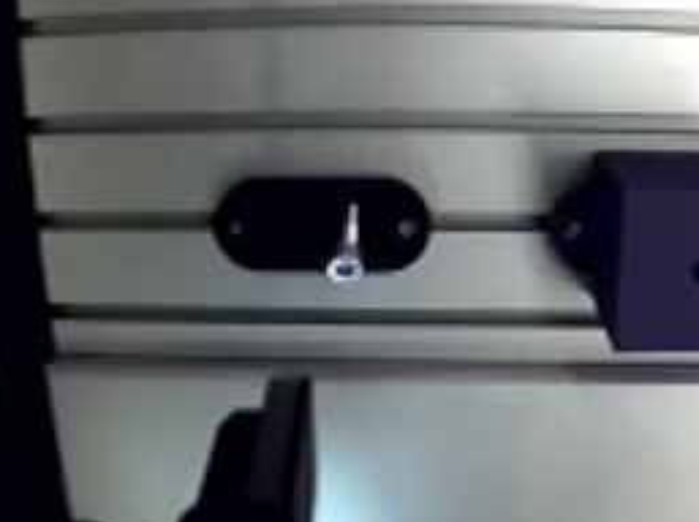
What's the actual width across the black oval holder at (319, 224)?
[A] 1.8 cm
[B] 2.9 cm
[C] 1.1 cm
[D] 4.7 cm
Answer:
D
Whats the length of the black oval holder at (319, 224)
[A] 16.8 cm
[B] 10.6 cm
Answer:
B
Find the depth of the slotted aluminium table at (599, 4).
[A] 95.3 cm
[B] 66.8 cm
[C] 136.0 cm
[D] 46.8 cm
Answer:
D
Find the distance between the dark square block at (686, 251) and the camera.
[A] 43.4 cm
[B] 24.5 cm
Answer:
A
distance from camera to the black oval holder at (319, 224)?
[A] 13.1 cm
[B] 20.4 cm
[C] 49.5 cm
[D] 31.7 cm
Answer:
C
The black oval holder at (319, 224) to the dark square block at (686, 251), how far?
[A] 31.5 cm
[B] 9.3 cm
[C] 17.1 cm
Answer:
C
